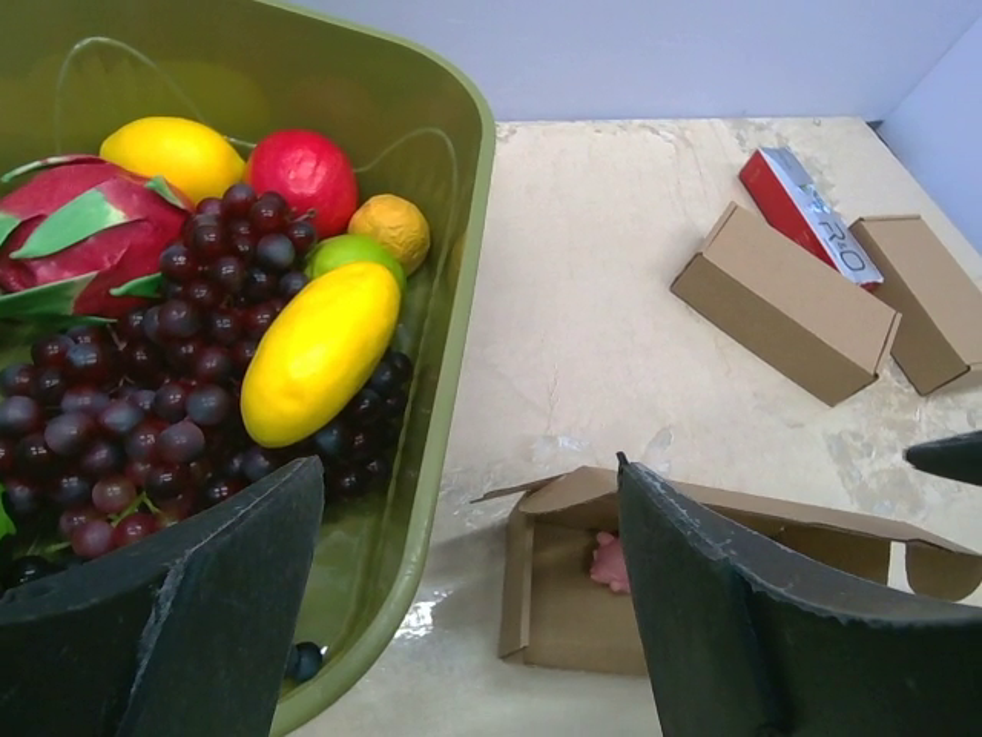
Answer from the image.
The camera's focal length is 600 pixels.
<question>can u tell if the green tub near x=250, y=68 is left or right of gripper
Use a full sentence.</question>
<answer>With the gripper as reference, the green tub sits to the left.</answer>
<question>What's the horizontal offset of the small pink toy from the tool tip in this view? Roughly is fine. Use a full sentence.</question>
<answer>Compared with the fingertips, the small pink toy sits off to the side by 8 cm right.</answer>
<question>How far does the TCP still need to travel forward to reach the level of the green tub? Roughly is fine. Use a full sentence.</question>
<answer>In the gripper's forward direction, the gap from the tips to the green tub measures 33 cm.</answer>
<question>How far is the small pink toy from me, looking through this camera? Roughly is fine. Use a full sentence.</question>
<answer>By my estimate, the small pink toy is 37 cm from the camera.</answer>
